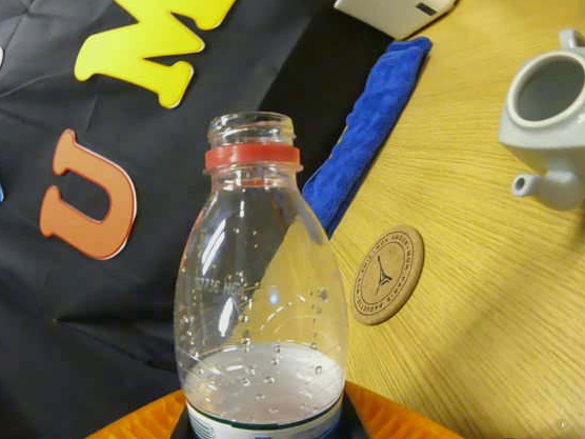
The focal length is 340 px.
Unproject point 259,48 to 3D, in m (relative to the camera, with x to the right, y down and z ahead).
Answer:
(-0.055, -0.365, 0.548)

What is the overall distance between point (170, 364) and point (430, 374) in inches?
28.19

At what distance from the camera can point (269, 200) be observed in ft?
0.312

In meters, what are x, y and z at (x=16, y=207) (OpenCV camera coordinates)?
(-0.724, -0.055, 0.658)

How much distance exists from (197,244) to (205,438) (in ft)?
0.242

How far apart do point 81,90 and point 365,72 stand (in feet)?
1.934

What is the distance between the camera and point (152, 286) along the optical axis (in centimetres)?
68.5

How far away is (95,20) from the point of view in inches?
19.90

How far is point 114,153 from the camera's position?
0.612 meters

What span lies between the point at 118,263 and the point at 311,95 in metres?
0.574

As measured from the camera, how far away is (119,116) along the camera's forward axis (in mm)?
588

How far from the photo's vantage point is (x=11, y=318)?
611mm

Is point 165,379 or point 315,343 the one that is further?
point 165,379

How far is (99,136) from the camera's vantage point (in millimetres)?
604

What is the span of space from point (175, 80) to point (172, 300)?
1.772 feet

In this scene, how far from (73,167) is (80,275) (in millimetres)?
293

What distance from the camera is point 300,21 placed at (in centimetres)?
52.9

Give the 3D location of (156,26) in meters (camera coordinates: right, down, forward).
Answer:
(-0.260, -0.448, 0.523)

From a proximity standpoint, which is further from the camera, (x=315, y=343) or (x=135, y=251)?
(x=135, y=251)

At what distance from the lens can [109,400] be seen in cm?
58.5
